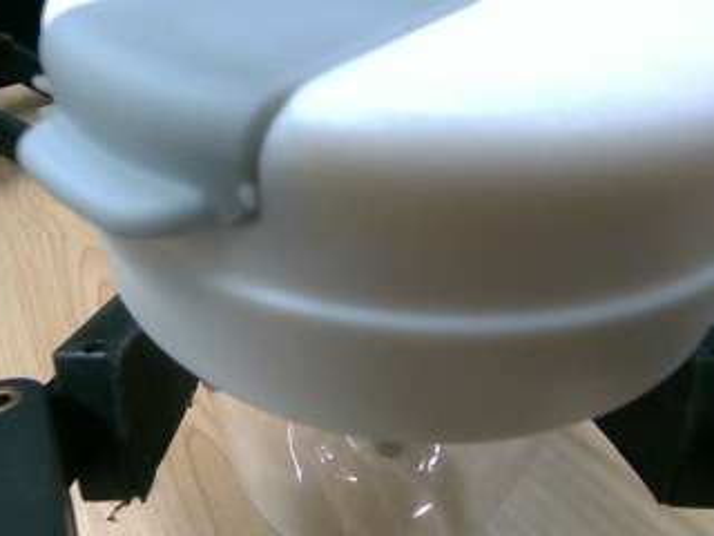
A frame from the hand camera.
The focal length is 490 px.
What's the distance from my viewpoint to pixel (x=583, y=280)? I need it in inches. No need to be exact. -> 2
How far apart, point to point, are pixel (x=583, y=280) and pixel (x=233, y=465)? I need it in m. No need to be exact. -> 0.13
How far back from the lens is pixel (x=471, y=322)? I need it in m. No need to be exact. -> 0.05
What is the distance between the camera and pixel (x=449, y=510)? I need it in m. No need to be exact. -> 0.12
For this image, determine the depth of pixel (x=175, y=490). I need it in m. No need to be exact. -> 0.14
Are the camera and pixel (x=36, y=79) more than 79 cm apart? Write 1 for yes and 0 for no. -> 0
